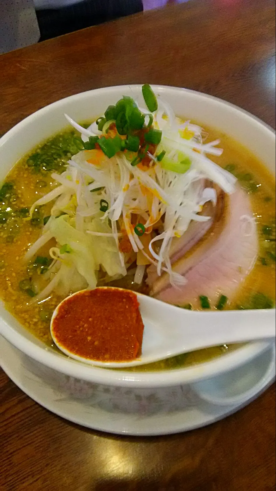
The photo places the red chili paste at column 100, row 325 at a depth of 310mm.
The green onion slice at column 177, row 165 has a depth from the camera of 311mm.
Taking depth into account, the green onion slice at column 177, row 165 and the red chili paste at column 100, row 325 are 112mm apart.
Measured from the camera, the spot at column 173, row 238 is 334mm away.
Along the camera's viewing axis, the spot at column 84, row 326 is 312mm out.
Looking through the camera, the spot at column 170, row 297 is about 333mm away.
Taking depth into account, the spot at column 84, row 326 and the spot at column 275, row 236 are 149mm apart.
The spot at column 275, row 236 lies at roughly 351mm from the camera.
